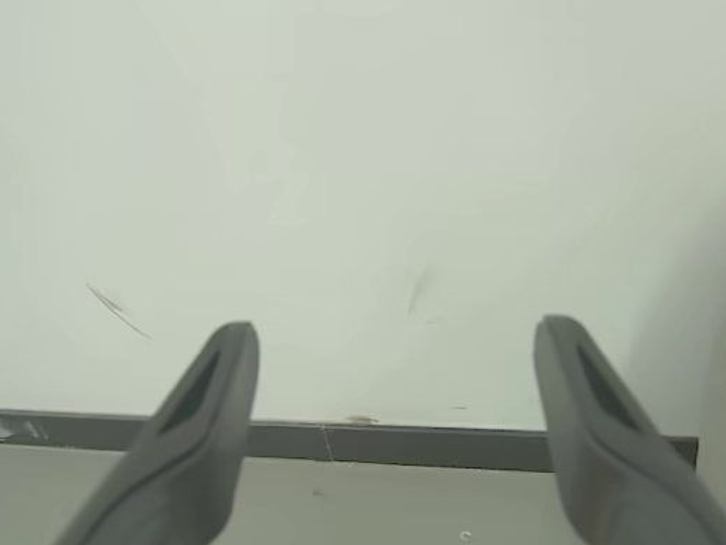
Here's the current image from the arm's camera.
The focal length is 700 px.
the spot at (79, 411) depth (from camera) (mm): 676
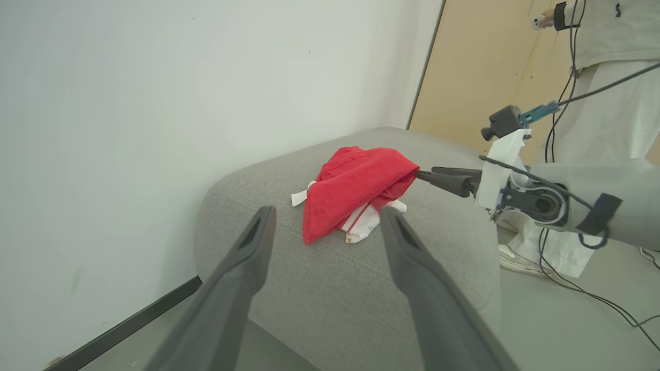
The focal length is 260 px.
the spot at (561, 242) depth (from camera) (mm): 844
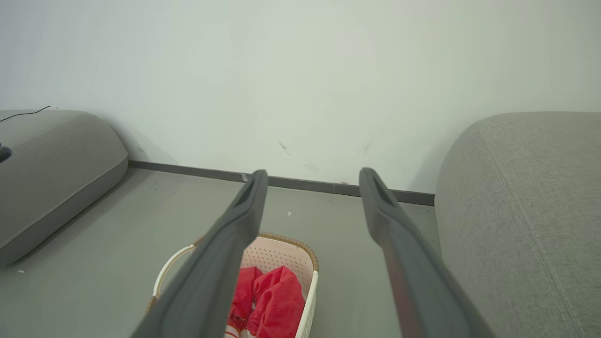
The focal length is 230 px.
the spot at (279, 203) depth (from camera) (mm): 801
